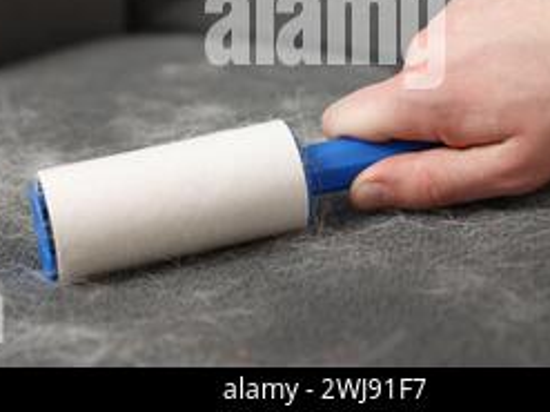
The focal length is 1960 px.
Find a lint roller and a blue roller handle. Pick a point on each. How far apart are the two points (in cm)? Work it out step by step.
Lint roller: at (190, 197), depth: about 73.8 cm
Blue roller handle: at (348, 161), depth: about 77.2 cm
Offset in the image plane: about 6.1 cm
Depth offset = 77.2 - 73.8 = 3.4 cm
Distance = sqrt(offset in the image plane^2 + depth offset^2) = sqrt(6.1^2 + 3.4^2) = 7.0 cm
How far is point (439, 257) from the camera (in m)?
0.741
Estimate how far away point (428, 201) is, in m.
0.772
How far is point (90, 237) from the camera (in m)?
0.724
